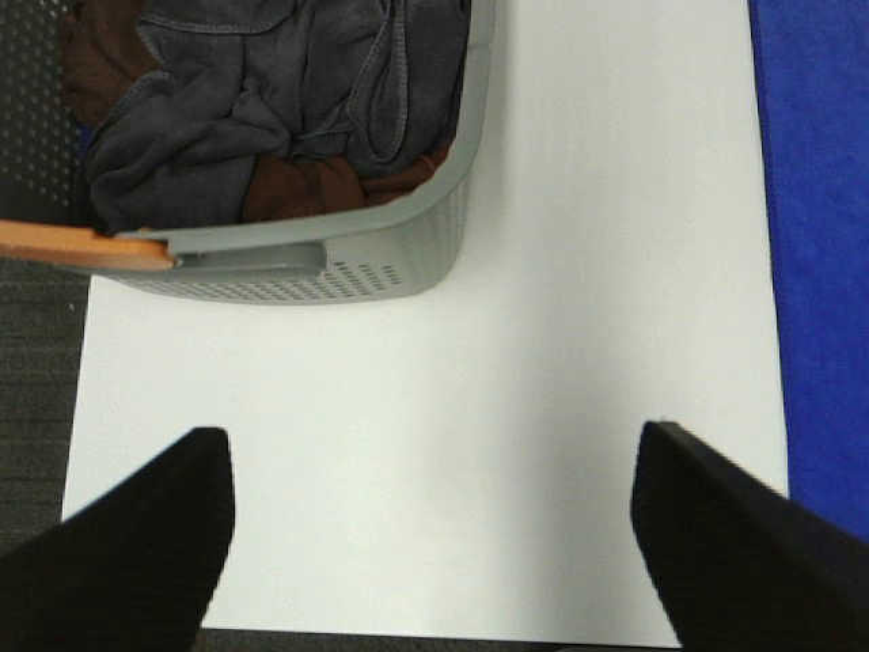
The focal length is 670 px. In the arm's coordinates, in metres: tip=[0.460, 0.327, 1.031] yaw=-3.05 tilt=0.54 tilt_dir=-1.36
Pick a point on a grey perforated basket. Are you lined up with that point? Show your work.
Grey perforated basket: at (393, 251)
Spot straight below the gripper: (454, 430)
Offset right in the picture ~ -0.026 m
Offset up in the picture ~ 0.080 m
Picture right, in the arm's axes = (cos(yaw), sin(yaw)) = (cos(-3.05), sin(-3.05)) = (-0.996, -0.091)
Picture up, in the arm's axes = (-sin(yaw), cos(yaw)) = (0.091, -0.996)
Move = offset right * picture right + offset up * picture up = -0.026 * (-0.996, -0.091) + 0.080 * (0.091, -0.996) = (0.033, -0.077) m
New position = tip + move = (0.460, 0.327) + (0.033, -0.077) = (0.493, 0.250) m
Distance to move = sqrt(0.033**2 + (-0.077)**2) = 0.084 m
Lined up (within 0.02 m)? 0.084 >= 0.02, so no
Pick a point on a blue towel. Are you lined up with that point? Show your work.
Blue towel: at (820, 243)
Spot straight below the gripper: (454, 430)
Offset right in the picture ~ 0.225 m
Offset up in the picture ~ 0.118 m
Picture right, in the arm's axes = (cos(yaw), sin(yaw)) = (cos(-3.05), sin(-3.05)) = (-0.996, -0.091)
Picture up, in the arm's axes = (-sin(yaw), cos(yaw)) = (0.091, -0.996)
Move = offset right * picture right + offset up * picture up = 0.225 * (-0.996, -0.091) + 0.118 * (0.091, -0.996) = (-0.213, -0.138) m
New position = tip + move = (0.460, 0.327) + (-0.213, -0.138) = (0.247, 0.189) m
Distance to move = sqrt((-0.213)**2 + (-0.138)**2) = 0.254 m
Lined up (within 0.02 m)? 0.254 >= 0.02, so no
